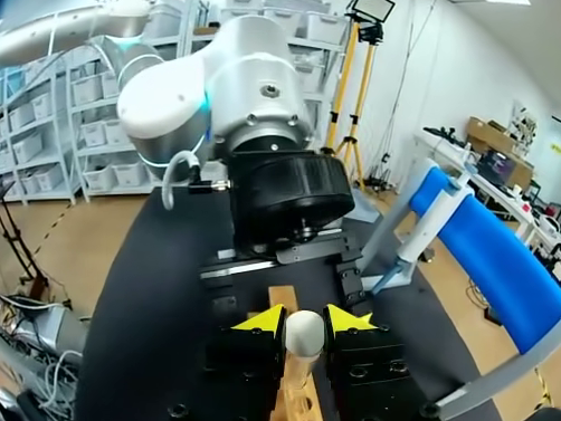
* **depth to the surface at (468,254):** 19.4cm.
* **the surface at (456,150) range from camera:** 156.9cm.
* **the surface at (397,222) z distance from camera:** 32.4cm.
